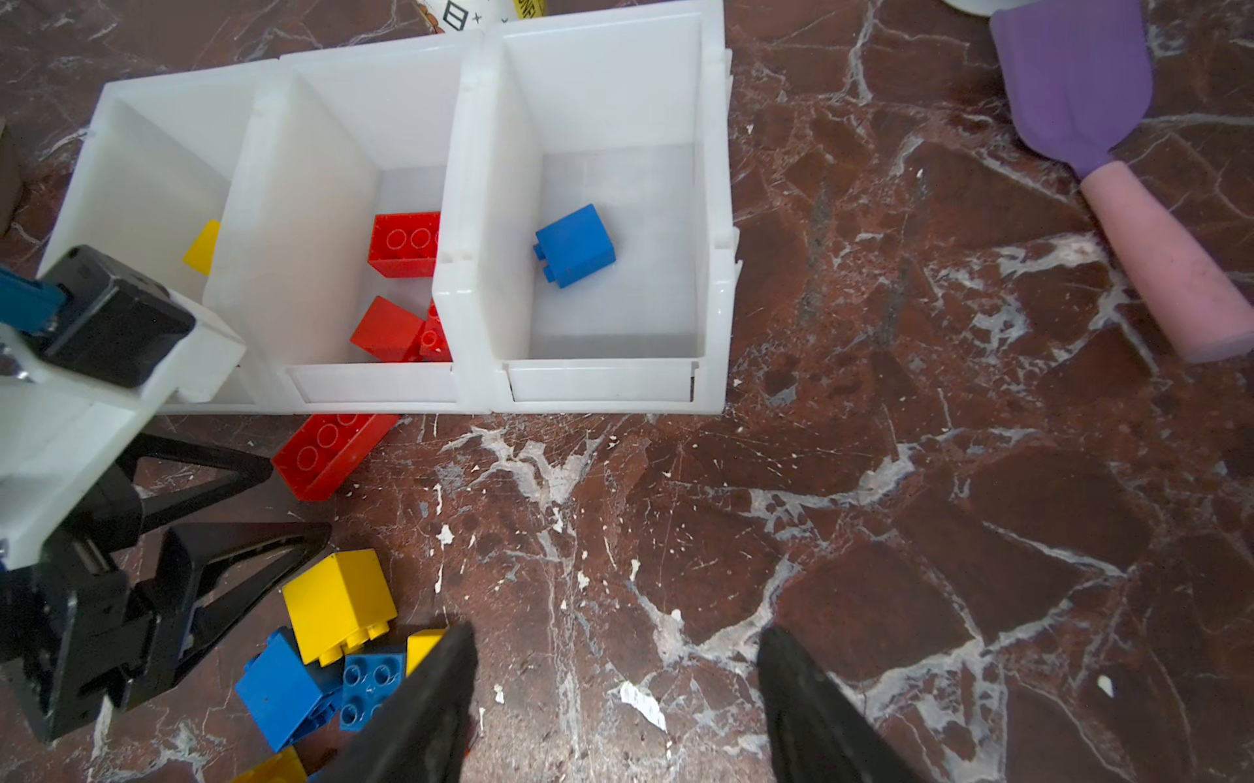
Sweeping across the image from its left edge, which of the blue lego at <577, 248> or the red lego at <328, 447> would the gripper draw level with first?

The red lego.

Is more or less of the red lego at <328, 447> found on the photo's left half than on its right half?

More.

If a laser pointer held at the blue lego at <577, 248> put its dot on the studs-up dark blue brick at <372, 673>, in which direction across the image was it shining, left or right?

Left.

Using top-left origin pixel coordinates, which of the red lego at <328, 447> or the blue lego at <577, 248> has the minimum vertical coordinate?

The blue lego.

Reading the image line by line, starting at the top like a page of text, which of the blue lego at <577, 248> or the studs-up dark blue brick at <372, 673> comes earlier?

The blue lego.

